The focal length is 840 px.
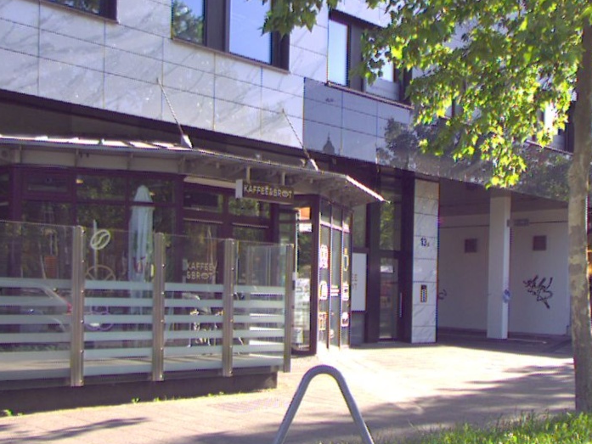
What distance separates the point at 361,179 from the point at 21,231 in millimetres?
6912

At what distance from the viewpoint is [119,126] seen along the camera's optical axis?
15938mm

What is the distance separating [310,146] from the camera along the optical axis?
700 inches

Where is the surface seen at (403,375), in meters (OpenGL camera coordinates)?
(1.77, -2.45, -13.88)

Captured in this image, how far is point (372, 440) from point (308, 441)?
2.45ft

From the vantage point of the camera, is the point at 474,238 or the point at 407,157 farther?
the point at 474,238

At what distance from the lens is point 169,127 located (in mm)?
16749

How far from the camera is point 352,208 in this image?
71.7ft

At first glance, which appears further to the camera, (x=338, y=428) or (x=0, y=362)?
(x=0, y=362)

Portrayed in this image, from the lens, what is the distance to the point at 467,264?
31282 mm

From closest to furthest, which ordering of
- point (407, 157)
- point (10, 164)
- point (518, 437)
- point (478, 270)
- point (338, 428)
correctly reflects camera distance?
point (518, 437)
point (338, 428)
point (10, 164)
point (407, 157)
point (478, 270)

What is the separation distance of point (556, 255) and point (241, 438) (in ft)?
75.2

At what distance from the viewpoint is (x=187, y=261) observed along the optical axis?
15.2 meters

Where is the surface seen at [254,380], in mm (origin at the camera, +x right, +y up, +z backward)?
(-593, -2182, -11892)

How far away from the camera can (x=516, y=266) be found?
29856 mm

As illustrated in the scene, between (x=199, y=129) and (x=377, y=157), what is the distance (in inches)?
173

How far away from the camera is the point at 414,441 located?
7.43m

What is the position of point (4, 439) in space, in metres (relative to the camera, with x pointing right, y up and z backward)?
(-2.70, -1.94, -7.62)

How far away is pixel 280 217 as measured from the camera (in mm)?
16864

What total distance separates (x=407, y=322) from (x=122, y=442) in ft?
49.9

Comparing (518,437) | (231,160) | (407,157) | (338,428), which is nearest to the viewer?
(518,437)

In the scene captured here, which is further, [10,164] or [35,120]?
[35,120]

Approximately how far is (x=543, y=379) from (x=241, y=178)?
605cm
